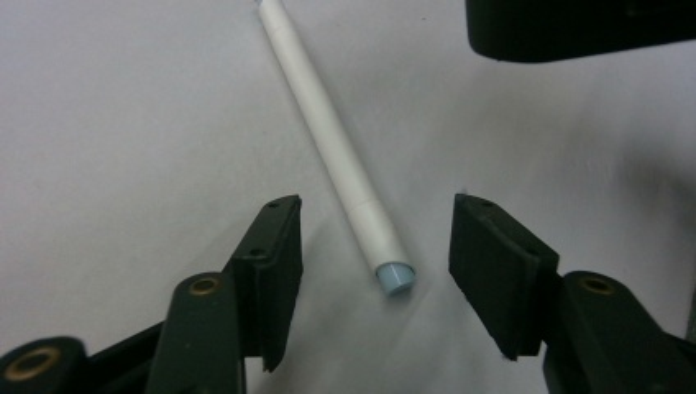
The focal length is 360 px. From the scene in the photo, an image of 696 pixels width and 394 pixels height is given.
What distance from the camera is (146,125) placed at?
13.8 cm

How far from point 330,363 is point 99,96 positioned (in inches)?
5.37

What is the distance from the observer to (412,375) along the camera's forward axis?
0.345ft

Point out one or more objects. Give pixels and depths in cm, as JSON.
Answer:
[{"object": "pen", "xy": [337, 151], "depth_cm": 12.9}]

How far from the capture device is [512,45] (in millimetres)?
52

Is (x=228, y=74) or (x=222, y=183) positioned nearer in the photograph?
(x=222, y=183)

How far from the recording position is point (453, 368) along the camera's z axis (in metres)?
0.107

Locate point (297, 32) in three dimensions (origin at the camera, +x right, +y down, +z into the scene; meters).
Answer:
(-0.025, -0.082, 0.175)

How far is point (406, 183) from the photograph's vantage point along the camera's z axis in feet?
0.453

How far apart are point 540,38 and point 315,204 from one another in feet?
0.301

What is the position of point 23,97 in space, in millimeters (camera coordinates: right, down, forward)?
(-127, -39, 138)

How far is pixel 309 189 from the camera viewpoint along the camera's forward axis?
0.434ft

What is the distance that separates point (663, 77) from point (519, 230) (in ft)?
0.609

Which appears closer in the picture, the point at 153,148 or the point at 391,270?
the point at 391,270

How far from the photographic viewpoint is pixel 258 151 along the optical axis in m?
0.138

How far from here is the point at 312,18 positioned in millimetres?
182

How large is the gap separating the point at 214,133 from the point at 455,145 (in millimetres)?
99

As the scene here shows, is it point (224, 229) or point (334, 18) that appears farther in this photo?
point (334, 18)
